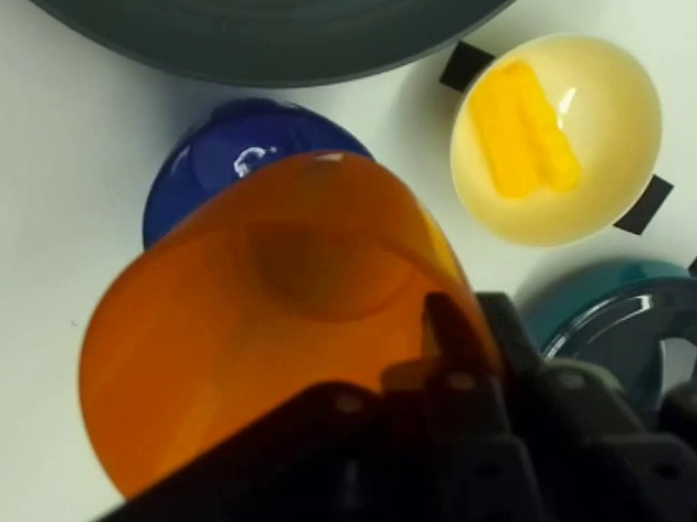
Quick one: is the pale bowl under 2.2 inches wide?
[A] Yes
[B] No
[B] No
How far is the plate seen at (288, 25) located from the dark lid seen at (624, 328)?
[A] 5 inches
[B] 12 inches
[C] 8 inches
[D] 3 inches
[C] 8 inches
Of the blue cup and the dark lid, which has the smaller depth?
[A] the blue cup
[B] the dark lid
[A] the blue cup
